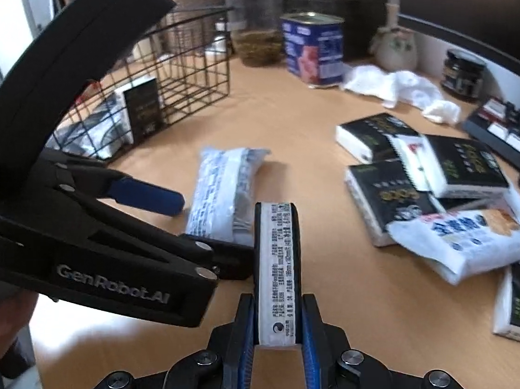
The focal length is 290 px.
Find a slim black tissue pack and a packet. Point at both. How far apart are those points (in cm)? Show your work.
Slim black tissue pack: at (277, 275), depth ≈ 11.4 cm
Packet: at (224, 191), depth ≈ 18.3 cm
Difference in the image plane ≈ 5.5 cm
Depth difference = 18.3 − 11.4 = 6.9 cm
Total distance = √(difference in the image plane² + depth difference²) = √(5.5² + 6.9²) = 8.8 cm
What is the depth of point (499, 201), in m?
0.166
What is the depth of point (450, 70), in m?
0.301
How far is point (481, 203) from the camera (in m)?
0.167
